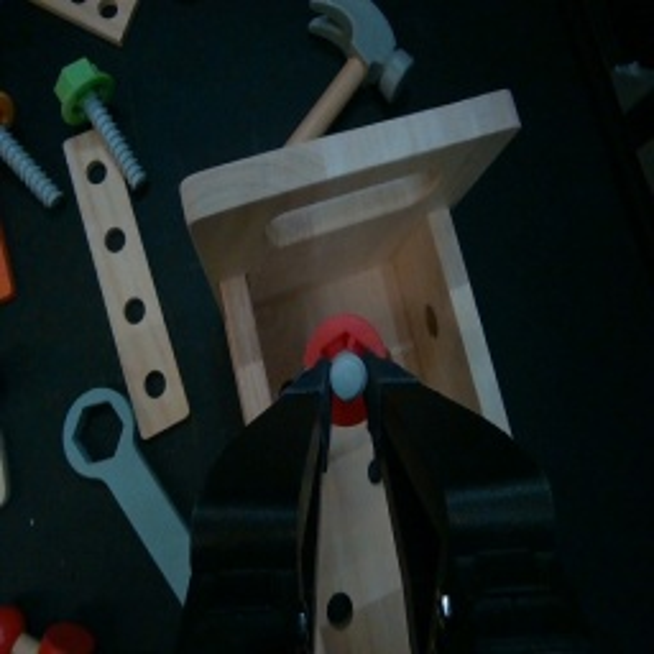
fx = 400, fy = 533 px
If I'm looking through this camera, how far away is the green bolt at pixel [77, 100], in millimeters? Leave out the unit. 242
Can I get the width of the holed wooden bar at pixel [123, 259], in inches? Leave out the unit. 1.2
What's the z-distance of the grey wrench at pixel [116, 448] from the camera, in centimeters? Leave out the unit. 23.1
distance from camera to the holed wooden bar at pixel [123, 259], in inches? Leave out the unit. 9.6
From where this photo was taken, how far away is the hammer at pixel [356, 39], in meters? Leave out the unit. 0.259
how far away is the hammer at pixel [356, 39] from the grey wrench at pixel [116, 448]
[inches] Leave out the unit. 9.5
